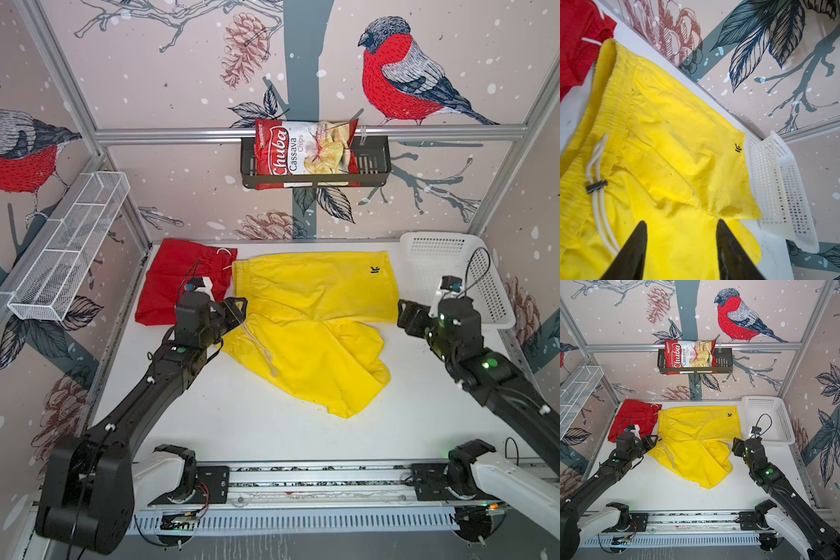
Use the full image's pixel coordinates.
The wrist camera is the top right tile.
Along the gripper's forward direction, how far do the fingertips have left to the white drawstring located at (598, 210) (m)?
Answer:
0.068 m
Does the end effector need a leftward or rightward shift to align with the white drawstring located at (598, 210)?
Answer:
left
